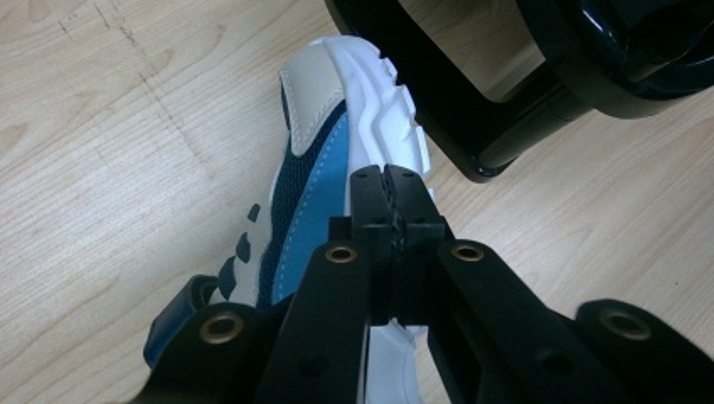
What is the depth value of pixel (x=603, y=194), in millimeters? Approx. 233 mm.
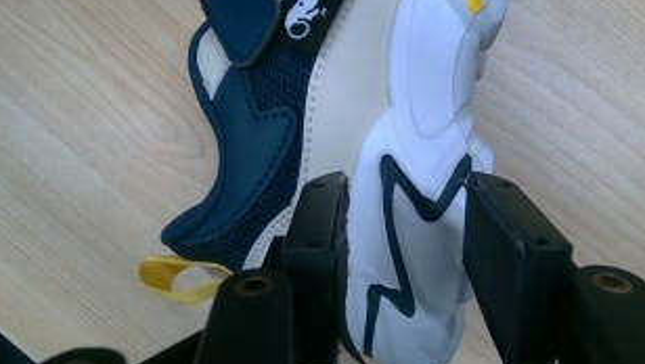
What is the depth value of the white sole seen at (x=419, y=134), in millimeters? Approx. 120 mm.
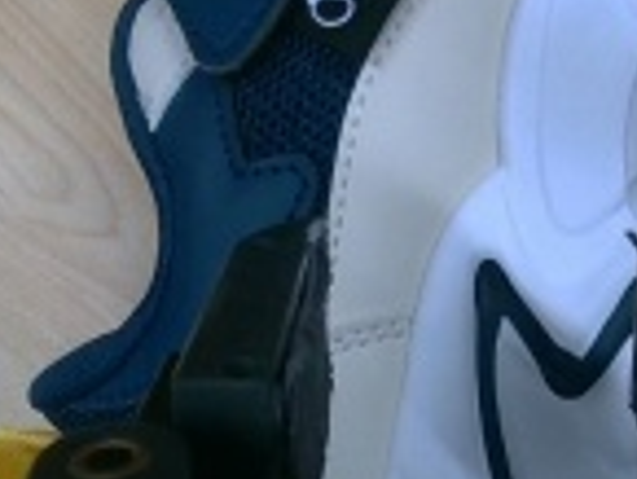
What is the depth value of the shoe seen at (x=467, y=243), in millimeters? Approx. 132 mm.
